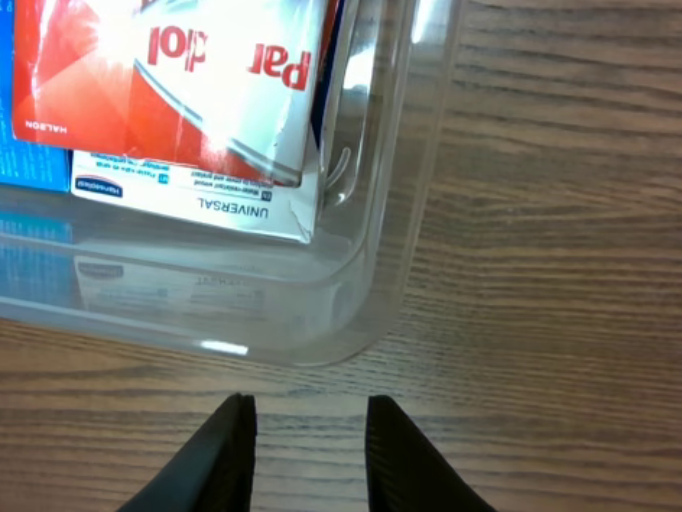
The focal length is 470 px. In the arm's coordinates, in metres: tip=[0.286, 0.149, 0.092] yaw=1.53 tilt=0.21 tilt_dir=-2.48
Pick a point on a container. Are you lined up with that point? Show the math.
Container: at (400, 266)
Where the gripper would land: (337, 268)
Gap right in the image ≈ 0.026 m
Gap up in the image ≈ 0.002 m
Image right, in the arm's axes = (cos(yaw), sin(yaw)) = (cos(1.53), sin(1.53)) = (0.041, 0.999)
Image up, in the arm's axes = (-sin(yaw), cos(yaw)) = (-0.999, 0.041)
Move = gap right × image right + gap up × image up = 0.026 × (0.041, 0.999) + 0.002 × (-0.999, 0.041) = (-0.001, 0.026) m
New position = tip + move = (0.286, 0.149) + (-0.001, 0.026) = (0.285, 0.175) m
Distance to move = √((-0.001)² + 0.026²) = 0.026 m
Lined up (within 0.02 m)? 0.026 ≥ 0.02, so no
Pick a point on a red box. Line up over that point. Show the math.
Red box: at (169, 78)
Where the gripper would land: (337, 268)
Gap right in the image ≈ -0.048 m
Gap up in the image ≈ 0.070 m
Image right, in the arm's axes = (cos(yaw), sin(yaw)) = (cos(1.53), sin(1.53)) = (0.041, 0.999)
Image up, in the arm's axes = (-sin(yaw), cos(yaw)) = (-0.999, 0.041)
Move = gap right × image right + gap up × image up = -0.048 × (0.041, 0.999) + 0.070 × (-0.999, 0.041) = (-0.072, -0.045) m
New position = tip + move = (0.286, 0.149) + (-0.072, -0.045) = (0.214, 0.104) m
Distance to move = √((-0.072)² + (-0.045)²) = 0.085 m
Lined up already (within 0.02 m)? 0.085 ≥ 0.02, so no
